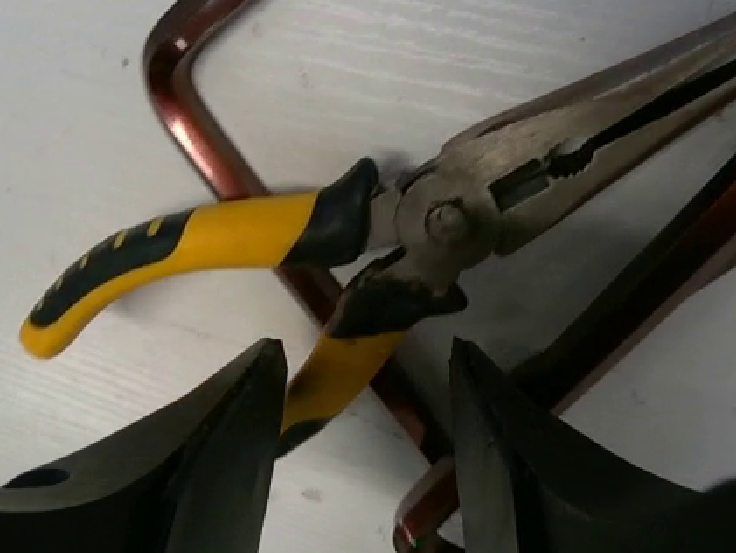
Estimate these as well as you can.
> What's the camera's distance to the surface at column 62, row 265, in inches?
Around 7.3 inches.
> please estimate depth for the surface at column 111, row 342
In inches, please.
Somewhere near 7.7 inches.
> What is the distance between the camera and the surface at column 238, row 518, in inches?
4.2 inches from the camera.
